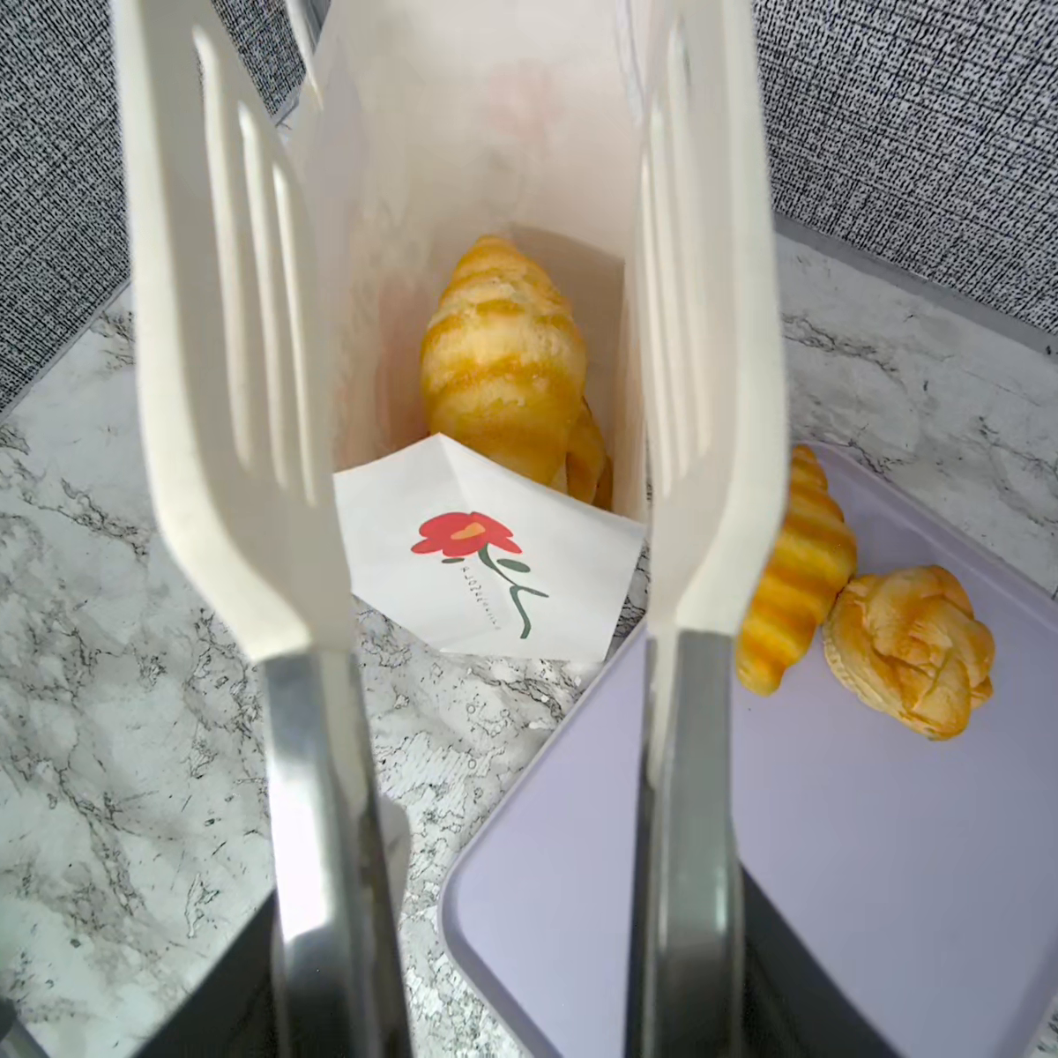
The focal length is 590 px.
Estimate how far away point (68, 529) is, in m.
0.448
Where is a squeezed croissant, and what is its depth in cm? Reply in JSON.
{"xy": [502, 343], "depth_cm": 19.9}
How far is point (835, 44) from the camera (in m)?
0.400
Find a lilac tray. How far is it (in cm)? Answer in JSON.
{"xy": [930, 857], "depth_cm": 33.2}
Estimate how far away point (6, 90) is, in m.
0.447
